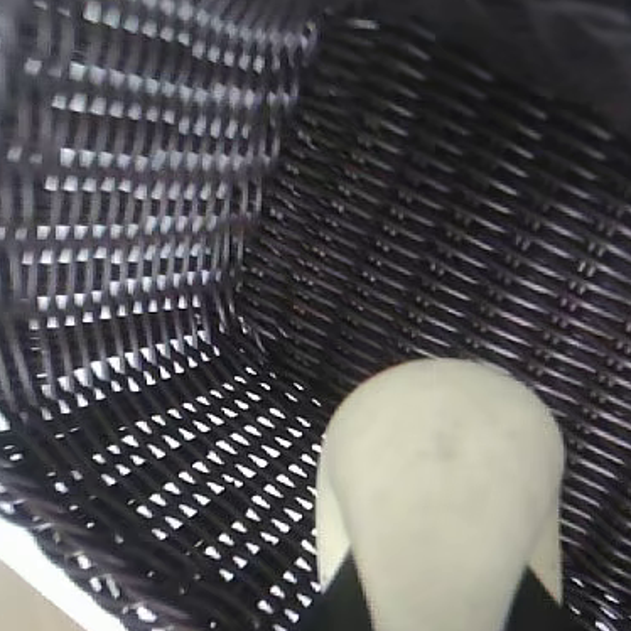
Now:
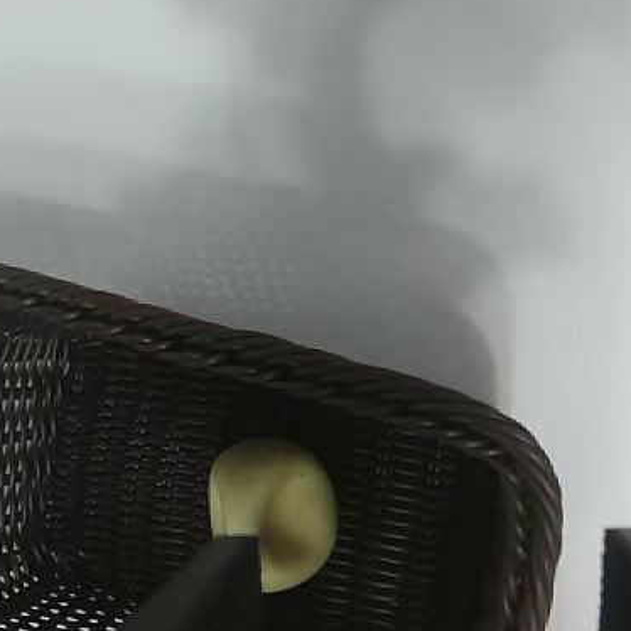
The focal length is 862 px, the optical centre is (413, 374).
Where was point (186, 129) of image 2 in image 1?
out of view
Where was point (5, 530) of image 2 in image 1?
[187, 278]
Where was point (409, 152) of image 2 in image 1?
out of view
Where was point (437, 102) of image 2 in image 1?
out of view
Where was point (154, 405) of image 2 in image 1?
[441, 144]
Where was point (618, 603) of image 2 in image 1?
on the gripper
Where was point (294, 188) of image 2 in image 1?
out of view
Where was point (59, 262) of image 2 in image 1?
out of view
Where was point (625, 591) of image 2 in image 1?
on the gripper
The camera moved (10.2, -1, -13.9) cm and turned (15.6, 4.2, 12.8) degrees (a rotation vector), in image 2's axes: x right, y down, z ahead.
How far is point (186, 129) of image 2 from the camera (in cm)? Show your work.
Same point in image 1: out of view, so can't triangulate
Depth by eye ≈ 41.1 cm
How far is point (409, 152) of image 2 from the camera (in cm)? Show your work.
Same point in image 1: out of view, so can't triangulate
Depth by eye ≈ 37.9 cm
